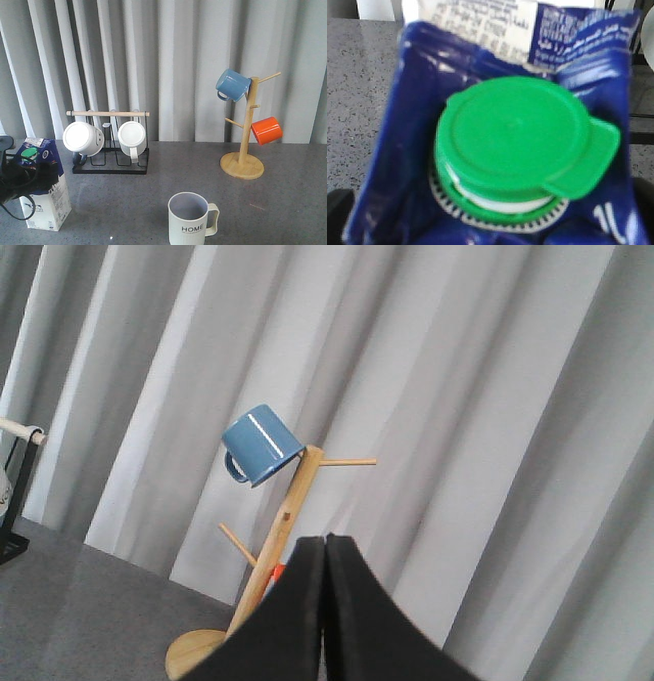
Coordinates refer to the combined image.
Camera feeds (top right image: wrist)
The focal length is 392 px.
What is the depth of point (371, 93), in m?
0.378
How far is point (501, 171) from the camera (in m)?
0.069
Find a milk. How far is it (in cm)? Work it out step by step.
Position in the image: (505, 159)
Opposite edges: (372, 154), (627, 154)
Apparent span = 627 - 372 = 255 px
Physical span: about 5.0 cm
Depth = focal length * physical span / apparent span = 392 * 5.0 / 255 = 7.7 cm
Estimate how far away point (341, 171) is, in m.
0.306
